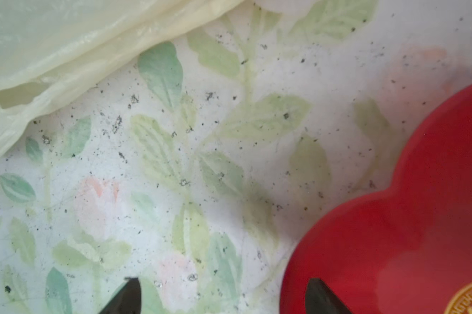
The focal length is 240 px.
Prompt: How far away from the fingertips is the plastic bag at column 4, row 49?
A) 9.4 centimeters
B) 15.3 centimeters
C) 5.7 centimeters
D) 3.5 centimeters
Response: B) 15.3 centimeters

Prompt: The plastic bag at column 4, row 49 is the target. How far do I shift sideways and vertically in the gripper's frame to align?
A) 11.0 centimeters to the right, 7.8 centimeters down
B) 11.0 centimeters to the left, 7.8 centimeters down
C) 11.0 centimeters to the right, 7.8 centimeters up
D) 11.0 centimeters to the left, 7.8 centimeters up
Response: D) 11.0 centimeters to the left, 7.8 centimeters up

